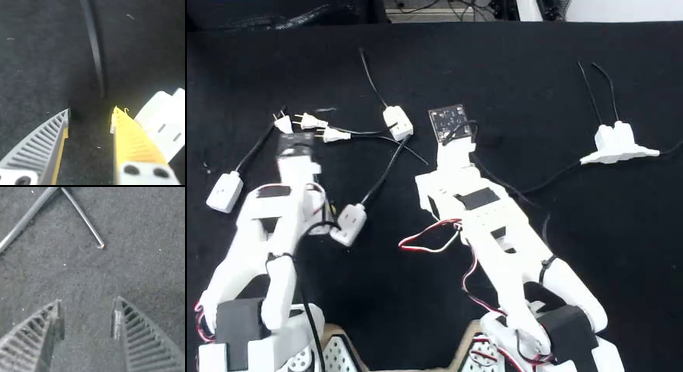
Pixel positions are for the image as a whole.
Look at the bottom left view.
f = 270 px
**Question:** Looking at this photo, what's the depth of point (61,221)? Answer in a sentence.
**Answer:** In camera coordinates, point (61,221) has a depth of 174 mm.

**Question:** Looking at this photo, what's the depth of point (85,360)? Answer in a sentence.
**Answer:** In camera coordinates, point (85,360) has a depth of 163 mm.

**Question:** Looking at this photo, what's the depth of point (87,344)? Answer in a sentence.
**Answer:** In camera coordinates, point (87,344) has a depth of 164 mm.

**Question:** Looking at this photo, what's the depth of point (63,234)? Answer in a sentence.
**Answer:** In camera coordinates, point (63,234) has a depth of 173 mm.

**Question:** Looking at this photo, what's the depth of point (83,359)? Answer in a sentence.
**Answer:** In camera coordinates, point (83,359) has a depth of 163 mm.

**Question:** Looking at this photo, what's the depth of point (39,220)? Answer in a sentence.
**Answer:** In camera coordinates, point (39,220) has a depth of 175 mm.

